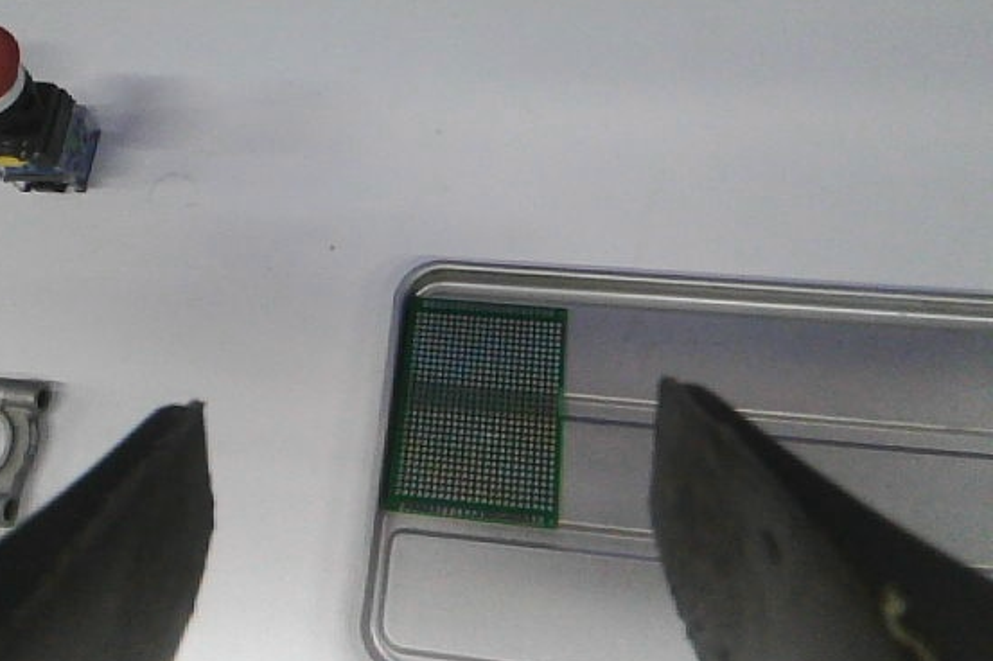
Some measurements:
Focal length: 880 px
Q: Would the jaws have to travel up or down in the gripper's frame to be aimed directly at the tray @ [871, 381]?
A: down
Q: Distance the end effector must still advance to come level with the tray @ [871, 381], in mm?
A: 176
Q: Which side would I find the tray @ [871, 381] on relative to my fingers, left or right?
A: right
